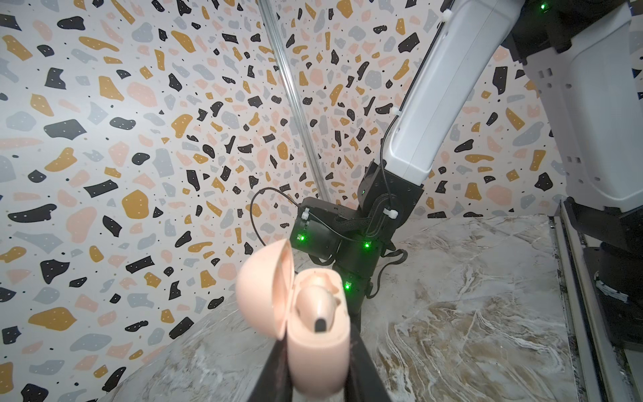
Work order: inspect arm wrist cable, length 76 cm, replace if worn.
Q1. how much further is pixel (100,198) than pixel (561,148) from the cam
A1. approx. 0.229 m

Q2. Identify whichever of the pale pink charging case at pixel (318,334) and pixel (391,221) lies farther from the camera.
A2. pixel (391,221)

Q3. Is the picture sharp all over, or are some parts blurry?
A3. Mostly sharp, with the nearest parts slightly soft

Q4. Estimate depth: pixel (536,369).
A4. approx. 0.275 m

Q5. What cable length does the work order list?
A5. 76 cm

Q6. Could you check which is nearer to the camera, the lid at pixel (265,289) or pixel (545,377)?
A6. the lid at pixel (265,289)

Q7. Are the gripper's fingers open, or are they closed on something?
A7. The fingers are closed around a small pink object.

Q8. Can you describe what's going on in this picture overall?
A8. A small pale pink case with its lid flipped open is held up close to the camera by dark gripper fingers. Behind it, a white and black robot arm with green lights reaches over a marble-patterned surface. The walls are covered in a speckled pattern of orange, black, pink and grey shapes.

